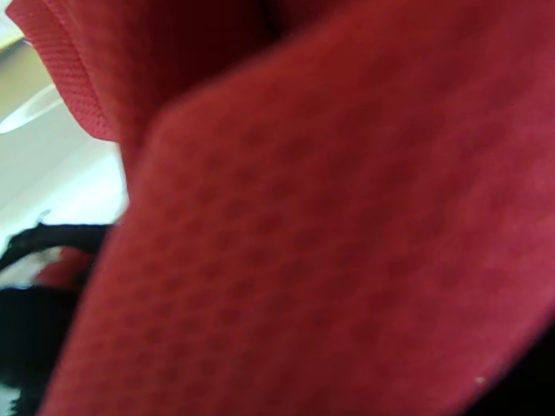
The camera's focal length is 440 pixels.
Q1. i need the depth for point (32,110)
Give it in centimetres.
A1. 39 cm

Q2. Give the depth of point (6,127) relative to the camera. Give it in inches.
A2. 16 in

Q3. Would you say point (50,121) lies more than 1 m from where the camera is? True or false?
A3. false

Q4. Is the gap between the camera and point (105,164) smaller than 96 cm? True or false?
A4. true

